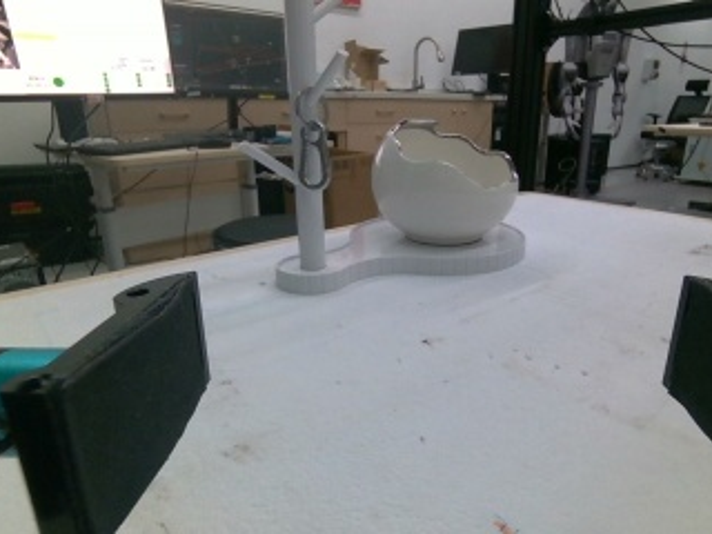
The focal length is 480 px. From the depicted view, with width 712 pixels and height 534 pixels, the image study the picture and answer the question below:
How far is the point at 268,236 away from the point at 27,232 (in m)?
1.58

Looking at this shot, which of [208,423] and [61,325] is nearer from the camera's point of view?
[208,423]

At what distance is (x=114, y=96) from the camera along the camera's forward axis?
162.9cm

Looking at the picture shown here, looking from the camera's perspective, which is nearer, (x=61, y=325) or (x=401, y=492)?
(x=401, y=492)

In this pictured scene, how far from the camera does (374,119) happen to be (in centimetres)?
310.1

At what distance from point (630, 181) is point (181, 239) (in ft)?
15.68

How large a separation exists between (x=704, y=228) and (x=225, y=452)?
595 millimetres

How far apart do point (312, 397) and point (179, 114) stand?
8.343 feet

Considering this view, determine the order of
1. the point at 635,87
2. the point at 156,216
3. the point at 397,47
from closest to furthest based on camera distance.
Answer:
the point at 156,216
the point at 397,47
the point at 635,87

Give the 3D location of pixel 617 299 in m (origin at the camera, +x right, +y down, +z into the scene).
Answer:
(0.196, 0.024, 0.348)

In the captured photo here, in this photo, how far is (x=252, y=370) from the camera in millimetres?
262

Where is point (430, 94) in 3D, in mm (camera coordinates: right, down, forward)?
(530, -1216, 3374)

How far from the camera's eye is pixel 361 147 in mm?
3086

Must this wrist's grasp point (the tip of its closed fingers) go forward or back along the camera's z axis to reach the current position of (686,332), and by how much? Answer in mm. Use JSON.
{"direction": "back", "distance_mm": 26}

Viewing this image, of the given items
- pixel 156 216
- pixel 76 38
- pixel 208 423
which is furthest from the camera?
pixel 156 216

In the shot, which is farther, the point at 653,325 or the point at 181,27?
the point at 181,27

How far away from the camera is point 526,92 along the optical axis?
1.85 m

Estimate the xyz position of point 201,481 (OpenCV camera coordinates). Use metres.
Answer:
(-0.058, 0.081, 0.186)

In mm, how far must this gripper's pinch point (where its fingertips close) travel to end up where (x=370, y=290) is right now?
260

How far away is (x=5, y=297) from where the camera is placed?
1.223 ft

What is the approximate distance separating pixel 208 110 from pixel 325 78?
2.46 m

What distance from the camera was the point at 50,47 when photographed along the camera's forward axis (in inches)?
58.09

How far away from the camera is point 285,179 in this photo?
35.8 cm

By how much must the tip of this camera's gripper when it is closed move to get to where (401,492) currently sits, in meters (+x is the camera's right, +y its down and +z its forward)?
(0.000, 0.076, 0.064)

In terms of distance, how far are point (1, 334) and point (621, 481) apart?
13.68 inches

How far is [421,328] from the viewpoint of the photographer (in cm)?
30.9

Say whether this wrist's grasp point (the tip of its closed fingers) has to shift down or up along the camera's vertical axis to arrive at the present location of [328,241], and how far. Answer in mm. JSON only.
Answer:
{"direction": "up", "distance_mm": 32}
